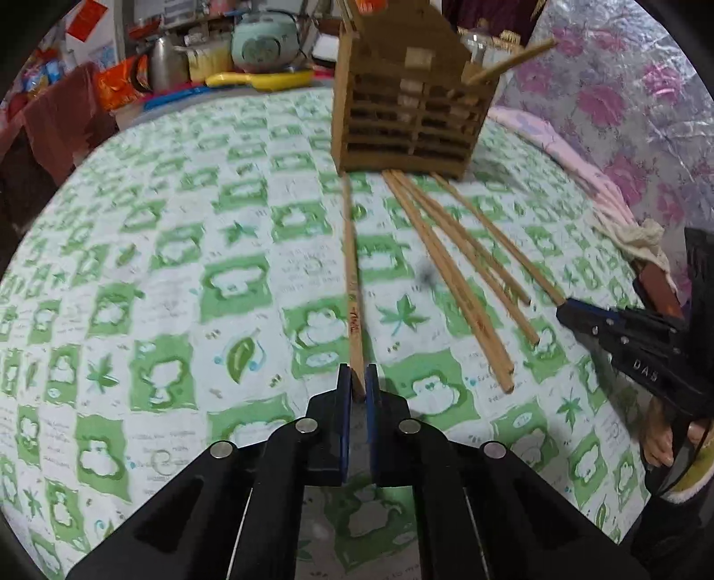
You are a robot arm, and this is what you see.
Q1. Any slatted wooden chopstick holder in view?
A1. Yes

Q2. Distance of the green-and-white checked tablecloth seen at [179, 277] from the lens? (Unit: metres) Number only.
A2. 0.150

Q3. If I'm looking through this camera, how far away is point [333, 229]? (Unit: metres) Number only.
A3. 0.192

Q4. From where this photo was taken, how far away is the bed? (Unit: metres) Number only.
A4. Bed not visible

